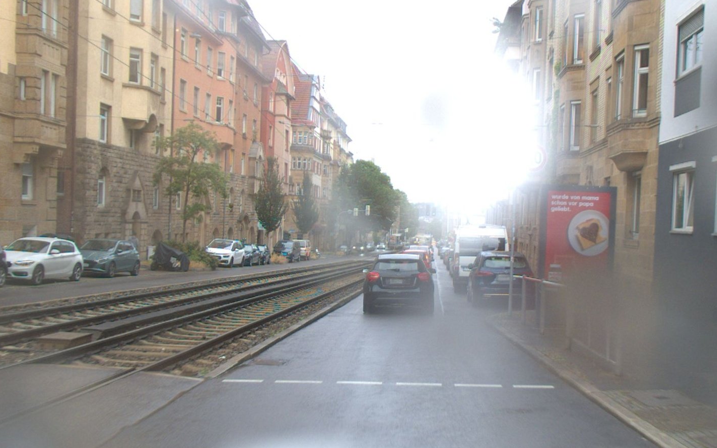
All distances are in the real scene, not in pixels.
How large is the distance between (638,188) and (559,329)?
453 inches

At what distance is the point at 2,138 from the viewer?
33140 millimetres

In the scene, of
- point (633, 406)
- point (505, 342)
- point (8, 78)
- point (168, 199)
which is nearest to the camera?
point (633, 406)

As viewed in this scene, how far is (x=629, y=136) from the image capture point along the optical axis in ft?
74.3

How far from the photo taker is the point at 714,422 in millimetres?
6611

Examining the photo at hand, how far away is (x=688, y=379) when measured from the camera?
8.79m

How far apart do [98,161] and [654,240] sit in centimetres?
2992

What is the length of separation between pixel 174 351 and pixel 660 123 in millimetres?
14626

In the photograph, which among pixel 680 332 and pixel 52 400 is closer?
pixel 52 400

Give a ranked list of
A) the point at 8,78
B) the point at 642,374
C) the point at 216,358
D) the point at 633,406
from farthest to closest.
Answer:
1. the point at 8,78
2. the point at 216,358
3. the point at 642,374
4. the point at 633,406

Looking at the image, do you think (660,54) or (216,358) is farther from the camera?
(660,54)

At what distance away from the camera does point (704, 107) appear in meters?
17.8

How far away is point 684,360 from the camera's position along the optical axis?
10.2 meters

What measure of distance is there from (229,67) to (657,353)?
5671 cm

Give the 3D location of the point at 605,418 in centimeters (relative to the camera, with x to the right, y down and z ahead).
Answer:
(220, 166, 720)

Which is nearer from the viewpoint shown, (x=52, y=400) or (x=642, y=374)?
(x=52, y=400)

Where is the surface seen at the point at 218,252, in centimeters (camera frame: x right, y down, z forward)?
(-856, 170, 5058)

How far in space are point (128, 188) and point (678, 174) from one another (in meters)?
33.9

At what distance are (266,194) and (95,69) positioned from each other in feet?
90.7

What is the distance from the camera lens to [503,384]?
358 inches

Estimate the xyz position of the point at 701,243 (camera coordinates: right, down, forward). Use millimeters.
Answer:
(7518, 398, 17658)

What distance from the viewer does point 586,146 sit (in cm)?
3141

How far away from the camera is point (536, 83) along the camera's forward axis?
149ft
